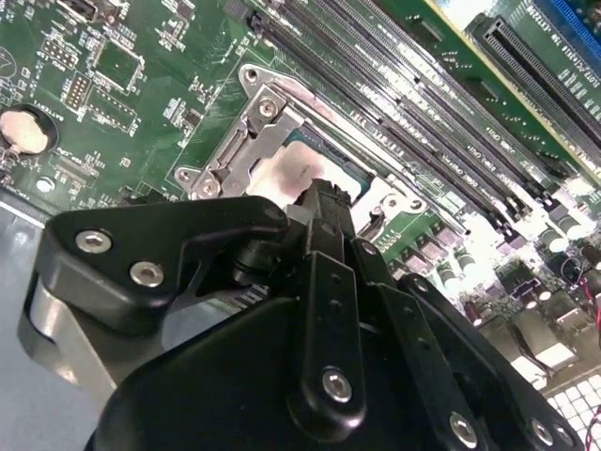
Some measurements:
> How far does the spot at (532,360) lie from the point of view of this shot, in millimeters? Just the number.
192
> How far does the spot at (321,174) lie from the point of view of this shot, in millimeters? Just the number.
162
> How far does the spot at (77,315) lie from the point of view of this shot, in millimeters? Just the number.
67
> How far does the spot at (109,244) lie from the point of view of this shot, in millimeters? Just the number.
71
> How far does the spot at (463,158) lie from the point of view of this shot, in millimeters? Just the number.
162
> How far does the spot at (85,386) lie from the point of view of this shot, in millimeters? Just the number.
67
